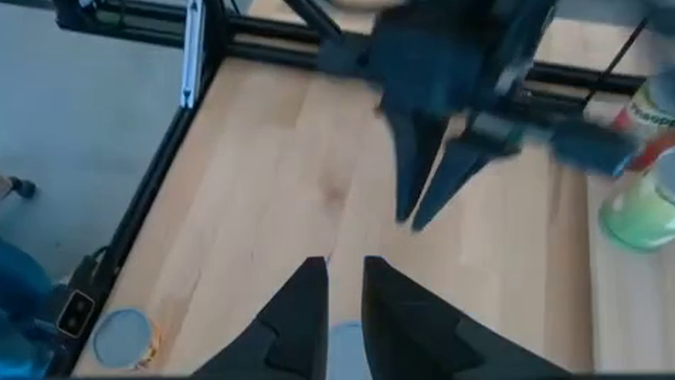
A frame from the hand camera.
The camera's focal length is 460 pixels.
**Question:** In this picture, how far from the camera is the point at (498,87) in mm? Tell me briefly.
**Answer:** 254 millimetres, roughly.

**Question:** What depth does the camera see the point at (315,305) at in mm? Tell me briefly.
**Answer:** Around 78 millimetres.

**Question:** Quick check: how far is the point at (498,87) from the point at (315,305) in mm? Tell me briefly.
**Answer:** Looks like 211 millimetres.

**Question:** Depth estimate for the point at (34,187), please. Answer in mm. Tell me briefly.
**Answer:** The point at (34,187) sits about 1469 millimetres away.

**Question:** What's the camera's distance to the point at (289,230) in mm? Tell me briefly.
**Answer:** Roughly 557 millimetres.

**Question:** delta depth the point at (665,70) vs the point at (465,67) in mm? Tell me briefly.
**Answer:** It's 276 millimetres farther away.

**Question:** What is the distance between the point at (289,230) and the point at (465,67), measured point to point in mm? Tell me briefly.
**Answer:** My estimate is 369 millimetres.

